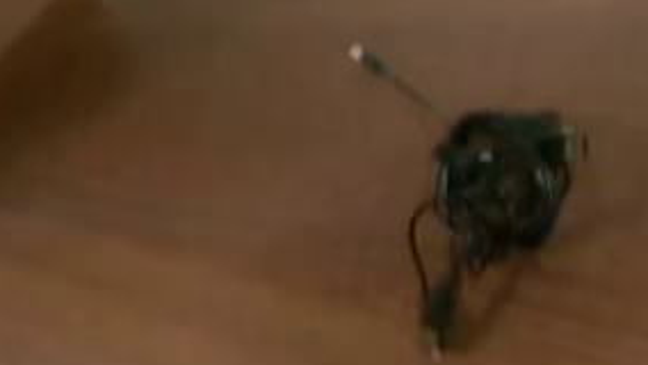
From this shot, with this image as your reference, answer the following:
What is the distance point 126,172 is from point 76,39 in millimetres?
338

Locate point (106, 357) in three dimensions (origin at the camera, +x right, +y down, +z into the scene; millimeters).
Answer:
(-160, 127, 550)

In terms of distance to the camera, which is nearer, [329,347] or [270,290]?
[329,347]

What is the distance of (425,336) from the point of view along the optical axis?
444mm

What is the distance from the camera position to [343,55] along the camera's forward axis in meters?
0.66

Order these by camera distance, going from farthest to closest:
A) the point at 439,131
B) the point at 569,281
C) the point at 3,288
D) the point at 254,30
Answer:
the point at 254,30 > the point at 3,288 > the point at 439,131 > the point at 569,281

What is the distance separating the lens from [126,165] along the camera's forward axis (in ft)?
2.30

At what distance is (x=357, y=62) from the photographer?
25.56 inches

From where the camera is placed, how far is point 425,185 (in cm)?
51.9

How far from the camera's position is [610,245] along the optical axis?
42.9cm

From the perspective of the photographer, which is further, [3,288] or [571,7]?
[3,288]

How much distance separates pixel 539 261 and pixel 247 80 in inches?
14.20

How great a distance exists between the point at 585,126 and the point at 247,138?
285 mm

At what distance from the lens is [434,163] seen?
1.739 ft

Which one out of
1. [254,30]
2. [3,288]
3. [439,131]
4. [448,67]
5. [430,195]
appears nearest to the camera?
[430,195]

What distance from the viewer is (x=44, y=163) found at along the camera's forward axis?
0.77 meters

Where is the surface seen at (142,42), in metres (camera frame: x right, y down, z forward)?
(-0.213, -0.166, 0.861)

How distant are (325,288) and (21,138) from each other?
0.49m

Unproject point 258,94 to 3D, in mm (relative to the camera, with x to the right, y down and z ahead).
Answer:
(-60, -82, 683)

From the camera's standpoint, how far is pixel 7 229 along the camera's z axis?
721mm

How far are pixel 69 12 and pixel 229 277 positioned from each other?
63.2 centimetres

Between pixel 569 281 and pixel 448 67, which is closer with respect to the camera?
pixel 569 281

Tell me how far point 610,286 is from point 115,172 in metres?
0.47
